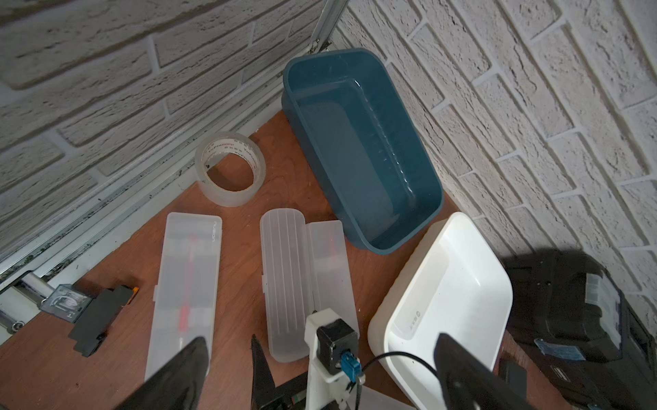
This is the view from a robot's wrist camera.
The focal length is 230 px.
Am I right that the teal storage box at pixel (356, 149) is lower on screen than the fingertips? No.
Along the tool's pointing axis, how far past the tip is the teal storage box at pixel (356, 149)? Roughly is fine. 441mm.
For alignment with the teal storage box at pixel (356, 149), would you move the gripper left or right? Right.
